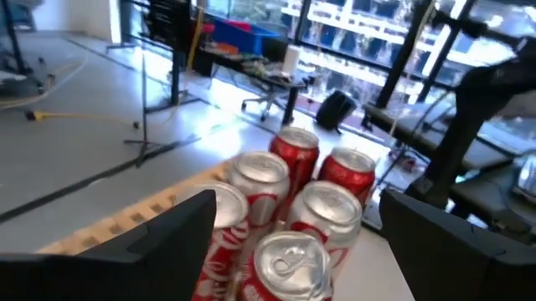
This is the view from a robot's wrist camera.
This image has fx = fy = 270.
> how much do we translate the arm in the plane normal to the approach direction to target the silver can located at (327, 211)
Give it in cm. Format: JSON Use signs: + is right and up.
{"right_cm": 3.7, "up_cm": -6.8}
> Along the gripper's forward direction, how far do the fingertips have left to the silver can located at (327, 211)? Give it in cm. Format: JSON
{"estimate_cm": 9.9}
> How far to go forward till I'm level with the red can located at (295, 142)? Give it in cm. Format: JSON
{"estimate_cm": 21.1}
